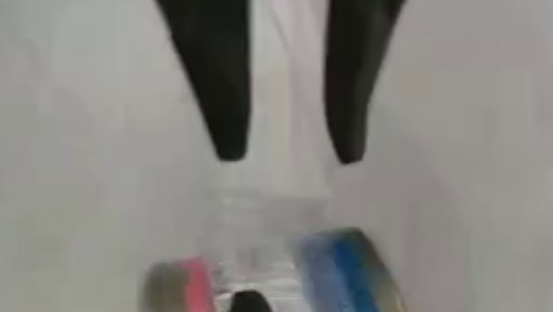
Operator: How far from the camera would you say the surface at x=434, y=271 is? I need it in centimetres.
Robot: Around 20.7cm.
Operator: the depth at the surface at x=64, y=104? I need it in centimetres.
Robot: Around 29.8cm.
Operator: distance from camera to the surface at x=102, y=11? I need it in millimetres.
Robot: Around 335mm.
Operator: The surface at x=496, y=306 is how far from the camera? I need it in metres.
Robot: Around 0.195m.
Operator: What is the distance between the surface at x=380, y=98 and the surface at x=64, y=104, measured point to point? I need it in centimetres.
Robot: Around 13.3cm.
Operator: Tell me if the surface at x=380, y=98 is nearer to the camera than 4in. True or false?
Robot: False.
